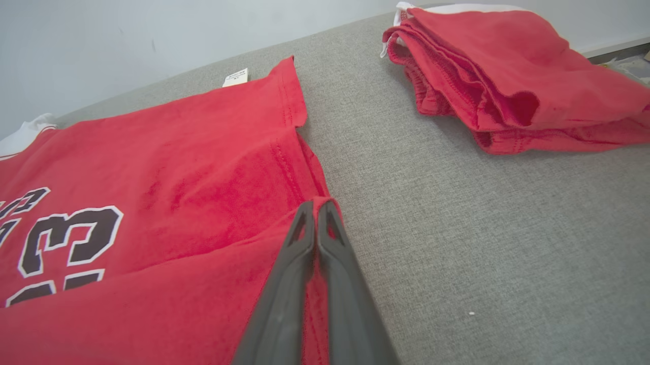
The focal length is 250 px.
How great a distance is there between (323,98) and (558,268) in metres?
0.201

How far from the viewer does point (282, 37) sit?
1.504ft

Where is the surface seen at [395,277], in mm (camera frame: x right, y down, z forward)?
(38, 41, 134)

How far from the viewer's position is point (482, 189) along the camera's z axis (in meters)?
0.153

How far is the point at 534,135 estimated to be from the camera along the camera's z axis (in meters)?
0.145

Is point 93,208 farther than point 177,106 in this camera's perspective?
No

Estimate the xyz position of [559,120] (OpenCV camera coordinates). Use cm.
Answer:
(12.8, -4.4, 13.1)

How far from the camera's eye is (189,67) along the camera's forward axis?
0.460 metres

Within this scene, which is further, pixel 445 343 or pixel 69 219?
pixel 69 219

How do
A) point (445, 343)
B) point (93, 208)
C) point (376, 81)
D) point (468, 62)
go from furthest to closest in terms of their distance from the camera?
point (376, 81) > point (93, 208) > point (468, 62) > point (445, 343)

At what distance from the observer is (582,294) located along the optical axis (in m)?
0.119

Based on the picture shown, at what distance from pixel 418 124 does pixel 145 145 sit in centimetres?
22.8

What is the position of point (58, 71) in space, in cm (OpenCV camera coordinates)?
(-46.7, -22.7, 40.9)

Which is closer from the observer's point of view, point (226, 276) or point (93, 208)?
point (226, 276)

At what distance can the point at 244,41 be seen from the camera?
45.0 centimetres

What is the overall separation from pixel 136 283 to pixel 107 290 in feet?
0.054

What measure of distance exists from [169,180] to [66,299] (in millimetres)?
92

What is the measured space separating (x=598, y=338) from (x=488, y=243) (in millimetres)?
64

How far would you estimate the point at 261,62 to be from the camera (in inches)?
11.18

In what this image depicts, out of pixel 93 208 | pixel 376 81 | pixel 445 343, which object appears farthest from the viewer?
pixel 376 81

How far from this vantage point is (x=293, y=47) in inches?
11.79

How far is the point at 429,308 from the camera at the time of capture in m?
0.125

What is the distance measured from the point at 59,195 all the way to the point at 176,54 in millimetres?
362
